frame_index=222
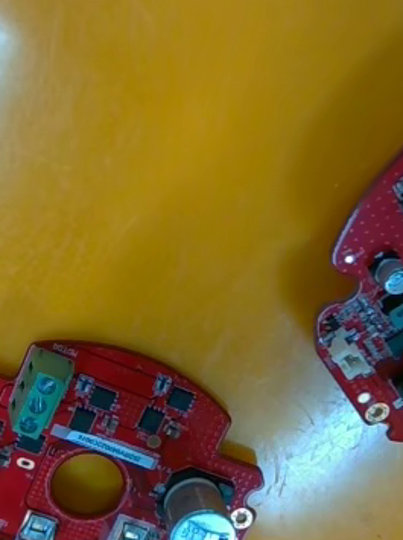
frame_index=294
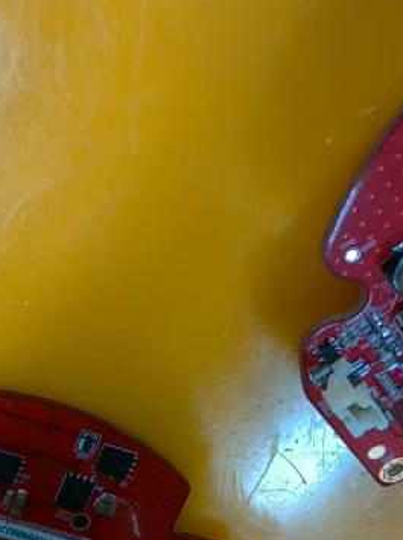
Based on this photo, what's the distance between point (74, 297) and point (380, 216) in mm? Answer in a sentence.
As the crow flies, point (74, 297) to point (380, 216) is 46 mm.
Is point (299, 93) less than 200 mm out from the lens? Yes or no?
yes
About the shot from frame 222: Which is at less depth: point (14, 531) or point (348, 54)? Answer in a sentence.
Comparing point (14, 531) with point (348, 54), the nearer to the camera is point (348, 54).
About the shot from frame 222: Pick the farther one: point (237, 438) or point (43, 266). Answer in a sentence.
Comparing how far point (237, 438) and point (43, 266) are from the camera, the farther is point (237, 438).
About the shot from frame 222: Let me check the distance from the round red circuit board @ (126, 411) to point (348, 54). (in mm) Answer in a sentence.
The estimated distance from point (348, 54) to the round red circuit board @ (126, 411) is 95 mm.
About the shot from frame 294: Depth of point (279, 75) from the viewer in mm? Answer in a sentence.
In camera coordinates, point (279, 75) has a depth of 84 mm.
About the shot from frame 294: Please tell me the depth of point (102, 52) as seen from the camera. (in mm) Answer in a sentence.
The distance between the lens and point (102, 52) is 80 mm.
